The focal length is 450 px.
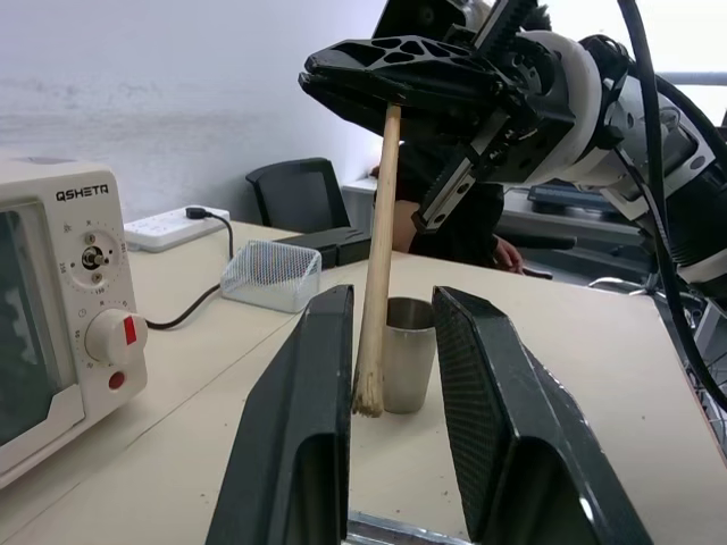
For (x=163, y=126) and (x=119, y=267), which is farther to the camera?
(x=163, y=126)

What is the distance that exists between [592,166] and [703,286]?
0.11 m

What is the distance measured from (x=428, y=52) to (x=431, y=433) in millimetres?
293

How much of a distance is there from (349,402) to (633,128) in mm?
223

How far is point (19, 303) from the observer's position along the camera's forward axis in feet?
0.82

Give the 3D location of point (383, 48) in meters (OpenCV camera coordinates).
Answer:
(0.008, -0.078, 0.153)

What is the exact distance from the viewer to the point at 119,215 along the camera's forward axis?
29.8 centimetres

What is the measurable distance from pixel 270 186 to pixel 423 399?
2.717 feet

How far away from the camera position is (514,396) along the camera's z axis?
6.3 centimetres

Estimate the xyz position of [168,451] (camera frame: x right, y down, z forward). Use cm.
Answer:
(-14.1, 13.0, 32.8)

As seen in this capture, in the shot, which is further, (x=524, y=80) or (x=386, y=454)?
(x=386, y=454)

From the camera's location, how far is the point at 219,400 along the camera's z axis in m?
0.39

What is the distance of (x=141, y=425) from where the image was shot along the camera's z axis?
353 millimetres

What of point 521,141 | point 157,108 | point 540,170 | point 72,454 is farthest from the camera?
point 157,108

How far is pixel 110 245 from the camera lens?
299mm

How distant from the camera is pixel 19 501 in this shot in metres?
0.28

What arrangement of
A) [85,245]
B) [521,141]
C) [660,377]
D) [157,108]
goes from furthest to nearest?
[157,108]
[660,377]
[85,245]
[521,141]

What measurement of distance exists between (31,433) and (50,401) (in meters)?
0.02

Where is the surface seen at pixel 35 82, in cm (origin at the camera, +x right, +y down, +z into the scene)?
(-45.9, -27.5, 62.9)

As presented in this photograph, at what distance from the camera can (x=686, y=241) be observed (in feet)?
0.82

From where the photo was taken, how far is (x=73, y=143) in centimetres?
69.1

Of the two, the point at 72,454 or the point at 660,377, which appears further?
the point at 660,377
